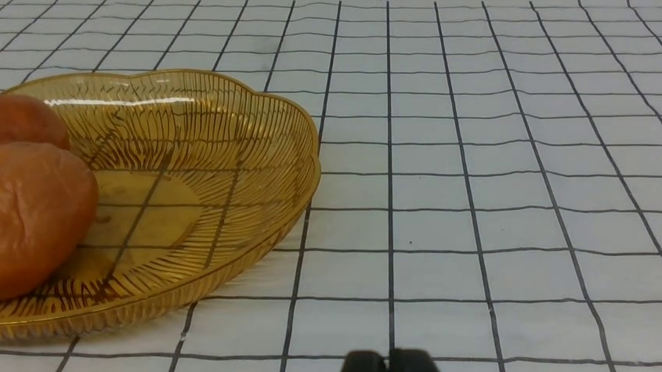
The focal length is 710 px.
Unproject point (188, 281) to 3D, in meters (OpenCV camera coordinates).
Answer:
(-0.061, 0.041, 0.305)

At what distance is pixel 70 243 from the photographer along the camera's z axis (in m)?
0.34

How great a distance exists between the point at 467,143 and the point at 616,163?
0.309 feet

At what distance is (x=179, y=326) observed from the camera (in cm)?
33.1

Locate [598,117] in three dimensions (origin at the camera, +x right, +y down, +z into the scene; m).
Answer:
(0.188, -0.048, 0.494)

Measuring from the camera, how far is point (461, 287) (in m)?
0.35

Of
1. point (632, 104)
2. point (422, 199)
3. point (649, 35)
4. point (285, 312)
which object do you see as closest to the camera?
point (285, 312)

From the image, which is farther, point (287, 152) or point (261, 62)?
point (261, 62)

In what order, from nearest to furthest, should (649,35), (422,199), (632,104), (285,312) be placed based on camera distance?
(285,312) → (422,199) → (632,104) → (649,35)

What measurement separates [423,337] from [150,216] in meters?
0.18

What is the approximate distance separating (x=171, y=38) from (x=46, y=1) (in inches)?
7.15

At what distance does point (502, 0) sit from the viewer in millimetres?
711

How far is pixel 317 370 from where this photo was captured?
304 mm

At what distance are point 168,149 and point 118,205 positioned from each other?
6.1cm

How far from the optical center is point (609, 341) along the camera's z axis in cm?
31.1

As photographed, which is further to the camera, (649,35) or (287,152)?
(649,35)

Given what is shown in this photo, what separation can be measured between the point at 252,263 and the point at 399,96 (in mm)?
241

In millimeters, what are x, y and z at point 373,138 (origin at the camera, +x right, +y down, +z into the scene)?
(29, -32, 480)

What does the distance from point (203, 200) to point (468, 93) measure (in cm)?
22.7

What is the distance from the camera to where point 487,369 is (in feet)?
0.99

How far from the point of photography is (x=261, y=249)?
0.33m

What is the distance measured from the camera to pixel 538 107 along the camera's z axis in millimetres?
512

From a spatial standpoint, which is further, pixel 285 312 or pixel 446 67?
pixel 446 67
